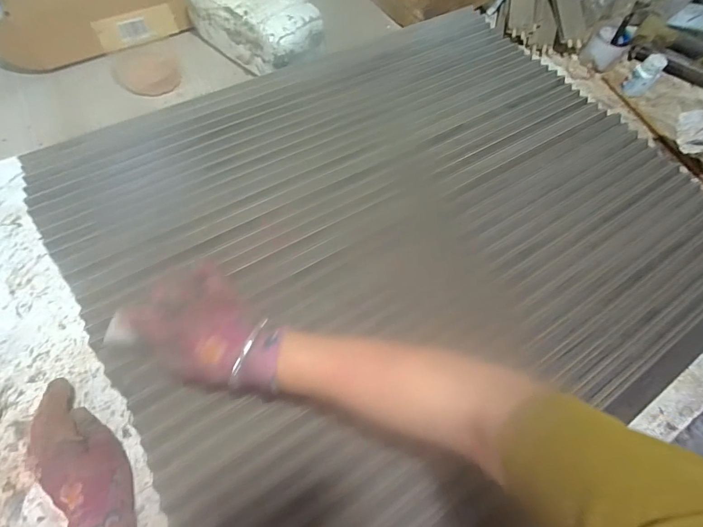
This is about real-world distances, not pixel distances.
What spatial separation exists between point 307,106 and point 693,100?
0.874 metres

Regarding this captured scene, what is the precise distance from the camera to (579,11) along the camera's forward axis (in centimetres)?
81.6

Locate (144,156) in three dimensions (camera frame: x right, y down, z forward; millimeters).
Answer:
(-295, -152, 493)

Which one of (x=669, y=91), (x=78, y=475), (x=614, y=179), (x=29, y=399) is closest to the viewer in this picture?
(x=78, y=475)

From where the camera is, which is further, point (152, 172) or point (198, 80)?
point (198, 80)

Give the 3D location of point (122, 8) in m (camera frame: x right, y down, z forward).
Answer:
(-0.419, -0.466, 0.634)

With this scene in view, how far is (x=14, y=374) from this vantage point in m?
0.418

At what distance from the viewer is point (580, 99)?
656 millimetres

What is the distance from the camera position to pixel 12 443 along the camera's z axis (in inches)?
15.25

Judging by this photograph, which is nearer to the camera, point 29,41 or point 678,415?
point 678,415

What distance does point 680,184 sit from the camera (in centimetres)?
58.7

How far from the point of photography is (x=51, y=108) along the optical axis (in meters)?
0.605

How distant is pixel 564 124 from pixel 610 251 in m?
0.249

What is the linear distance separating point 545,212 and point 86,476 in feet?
2.092

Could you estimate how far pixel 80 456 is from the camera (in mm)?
334

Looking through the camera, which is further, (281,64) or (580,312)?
(281,64)

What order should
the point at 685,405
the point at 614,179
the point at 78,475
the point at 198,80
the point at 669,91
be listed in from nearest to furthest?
1. the point at 78,475
2. the point at 685,405
3. the point at 614,179
4. the point at 198,80
5. the point at 669,91

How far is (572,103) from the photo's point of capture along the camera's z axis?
0.645 m

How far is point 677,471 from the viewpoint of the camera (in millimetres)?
184

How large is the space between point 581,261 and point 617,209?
0.126 metres

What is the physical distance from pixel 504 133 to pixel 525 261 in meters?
0.255

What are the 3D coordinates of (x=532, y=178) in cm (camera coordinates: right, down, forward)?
(28.3, -13.4, 54.3)

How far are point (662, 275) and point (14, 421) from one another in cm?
85.7
